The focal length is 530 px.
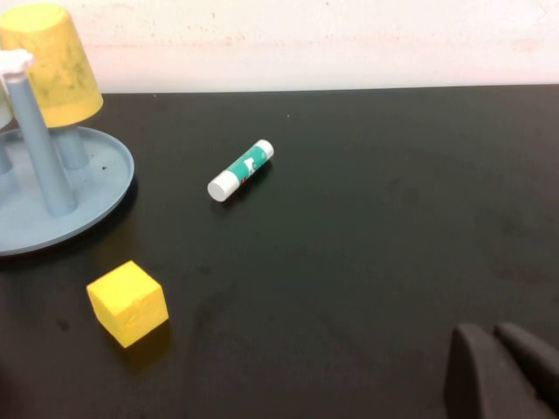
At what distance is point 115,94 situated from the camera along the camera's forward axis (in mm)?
606

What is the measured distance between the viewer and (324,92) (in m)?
0.614

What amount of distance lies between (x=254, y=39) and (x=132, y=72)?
0.476ft

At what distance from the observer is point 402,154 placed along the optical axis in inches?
20.22

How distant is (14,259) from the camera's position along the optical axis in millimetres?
405

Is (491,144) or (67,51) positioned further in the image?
(491,144)

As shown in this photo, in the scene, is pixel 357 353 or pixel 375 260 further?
pixel 375 260

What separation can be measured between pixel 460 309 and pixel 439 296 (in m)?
0.016

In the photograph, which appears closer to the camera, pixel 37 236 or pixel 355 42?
pixel 37 236

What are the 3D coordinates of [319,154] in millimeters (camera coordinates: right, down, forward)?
(45, -60, 514)

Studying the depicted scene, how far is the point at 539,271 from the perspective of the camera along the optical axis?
395 mm

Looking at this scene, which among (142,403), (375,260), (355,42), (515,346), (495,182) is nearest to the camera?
(515,346)

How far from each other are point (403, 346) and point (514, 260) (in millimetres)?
126

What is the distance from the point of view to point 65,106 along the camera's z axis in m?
0.435

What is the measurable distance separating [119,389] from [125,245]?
128 mm

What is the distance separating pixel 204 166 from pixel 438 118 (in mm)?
258

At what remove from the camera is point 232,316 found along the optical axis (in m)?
0.361

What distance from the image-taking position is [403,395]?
31.7 cm

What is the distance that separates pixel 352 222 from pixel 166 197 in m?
0.162

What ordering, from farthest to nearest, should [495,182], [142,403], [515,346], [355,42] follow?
[355,42] > [495,182] > [142,403] > [515,346]

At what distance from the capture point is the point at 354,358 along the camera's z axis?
0.336 meters

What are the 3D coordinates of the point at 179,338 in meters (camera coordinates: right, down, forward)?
(-0.061, 0.080, 0.348)

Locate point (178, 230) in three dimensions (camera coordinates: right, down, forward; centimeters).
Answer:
(-7.6, 1.1, 42.8)
